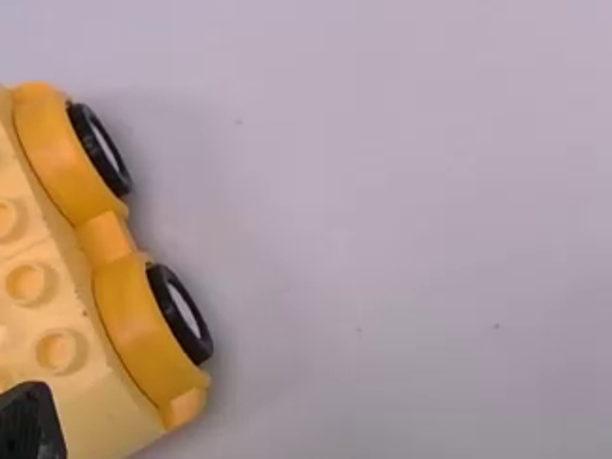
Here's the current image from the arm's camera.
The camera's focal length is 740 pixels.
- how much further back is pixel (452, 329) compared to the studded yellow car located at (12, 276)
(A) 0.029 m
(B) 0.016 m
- A
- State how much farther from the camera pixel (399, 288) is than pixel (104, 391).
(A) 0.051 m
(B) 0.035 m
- B
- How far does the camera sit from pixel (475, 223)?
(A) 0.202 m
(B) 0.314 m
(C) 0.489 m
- A
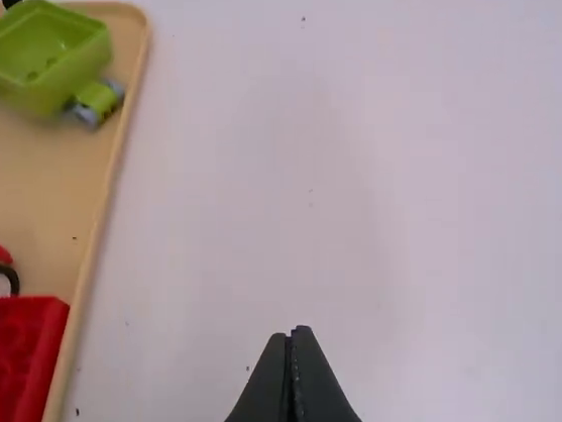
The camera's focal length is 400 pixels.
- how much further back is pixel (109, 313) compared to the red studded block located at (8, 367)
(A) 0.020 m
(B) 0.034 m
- B
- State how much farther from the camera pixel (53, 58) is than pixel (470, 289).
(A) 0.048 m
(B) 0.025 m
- A
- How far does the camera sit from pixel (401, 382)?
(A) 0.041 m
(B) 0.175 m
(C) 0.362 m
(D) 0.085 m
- B
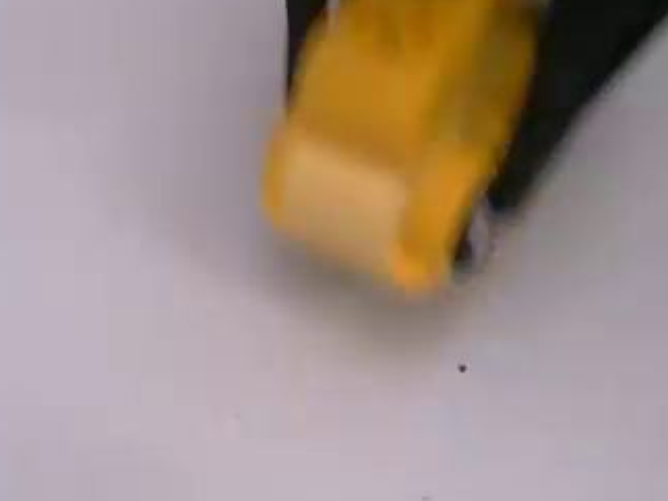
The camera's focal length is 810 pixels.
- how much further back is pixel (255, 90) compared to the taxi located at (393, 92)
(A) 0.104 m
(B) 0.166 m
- A
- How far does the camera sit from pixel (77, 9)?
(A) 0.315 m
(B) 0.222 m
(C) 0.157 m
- A
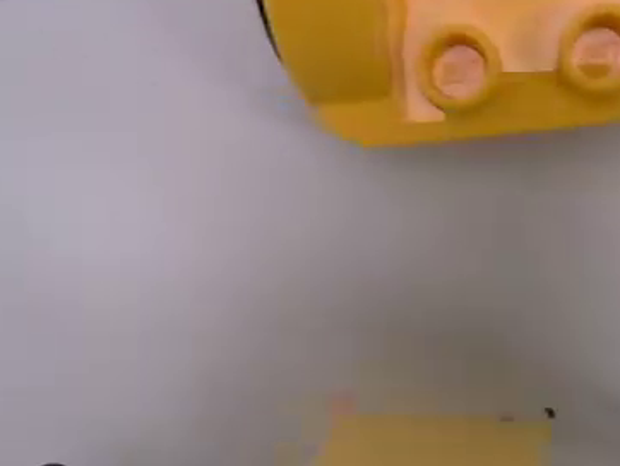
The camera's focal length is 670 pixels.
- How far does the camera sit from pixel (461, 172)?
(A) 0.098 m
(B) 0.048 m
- A
